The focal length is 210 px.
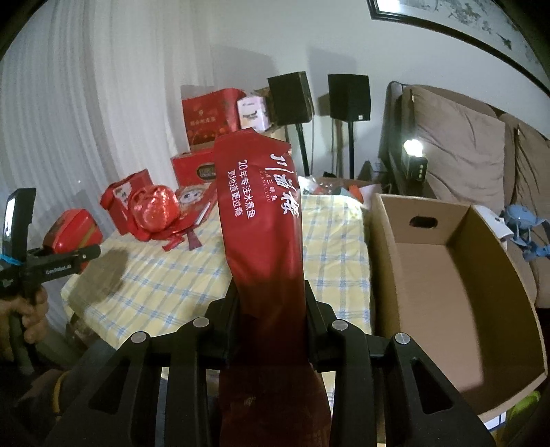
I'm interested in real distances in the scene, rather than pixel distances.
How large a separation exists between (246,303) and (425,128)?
0.934 m

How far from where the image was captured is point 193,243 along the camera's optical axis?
0.366 meters

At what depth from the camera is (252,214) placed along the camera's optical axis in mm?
108

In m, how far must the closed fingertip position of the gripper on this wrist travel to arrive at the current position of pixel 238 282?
0.032

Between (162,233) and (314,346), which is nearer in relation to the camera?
(314,346)

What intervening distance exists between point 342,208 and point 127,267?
0.436 m

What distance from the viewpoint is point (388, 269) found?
0.225 meters

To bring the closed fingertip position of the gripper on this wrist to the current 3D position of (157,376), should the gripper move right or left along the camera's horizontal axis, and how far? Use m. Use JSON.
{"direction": "left", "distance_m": 0.045}

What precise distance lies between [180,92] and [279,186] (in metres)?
0.895

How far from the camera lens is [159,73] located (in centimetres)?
58.9

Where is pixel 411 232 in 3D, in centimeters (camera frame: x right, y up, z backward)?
(30.3, -0.9, -37.7)

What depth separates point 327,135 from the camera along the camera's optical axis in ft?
3.480

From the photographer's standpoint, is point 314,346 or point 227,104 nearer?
point 314,346

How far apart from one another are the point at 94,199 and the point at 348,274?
0.751 meters

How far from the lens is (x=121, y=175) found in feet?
1.714

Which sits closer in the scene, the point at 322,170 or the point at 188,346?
the point at 188,346

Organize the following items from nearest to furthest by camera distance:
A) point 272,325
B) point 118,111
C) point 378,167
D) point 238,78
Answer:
point 272,325 → point 118,111 → point 378,167 → point 238,78

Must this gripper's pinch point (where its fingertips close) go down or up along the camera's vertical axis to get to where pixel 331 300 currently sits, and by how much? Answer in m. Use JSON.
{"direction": "down", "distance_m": 0.049}

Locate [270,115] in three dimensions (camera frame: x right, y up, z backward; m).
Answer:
(0.003, 0.508, -0.856)

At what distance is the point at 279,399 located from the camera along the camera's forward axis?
0.246 ft

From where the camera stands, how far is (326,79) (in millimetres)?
880

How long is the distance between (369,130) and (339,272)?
1011 mm

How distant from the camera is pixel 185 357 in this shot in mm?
59

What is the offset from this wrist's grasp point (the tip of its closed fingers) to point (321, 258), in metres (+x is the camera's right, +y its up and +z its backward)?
(0.074, -0.007, -0.167)

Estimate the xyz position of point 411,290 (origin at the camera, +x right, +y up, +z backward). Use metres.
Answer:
(0.247, -0.107, -0.295)

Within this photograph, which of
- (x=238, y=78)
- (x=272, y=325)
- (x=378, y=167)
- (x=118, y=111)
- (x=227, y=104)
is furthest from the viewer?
(x=238, y=78)

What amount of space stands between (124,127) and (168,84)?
13.38 inches
